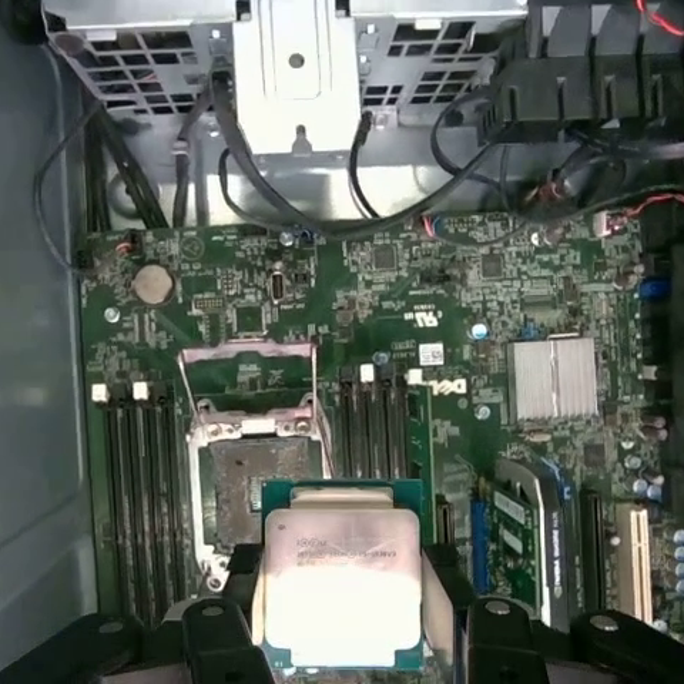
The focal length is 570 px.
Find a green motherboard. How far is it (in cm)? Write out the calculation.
Pixel: (416, 324)
Edges: (89, 437), (638, 423)
Size in the image = √((638 - 89)² + (437 - 423)²) = 549 px
Actual size ≈ 29.7 cm
Depth = focal length · actual size / size in the image = 570 · 29.7 / 549 = 30.8 cm
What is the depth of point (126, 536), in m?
0.297
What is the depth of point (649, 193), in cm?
29.3
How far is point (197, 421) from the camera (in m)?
0.297
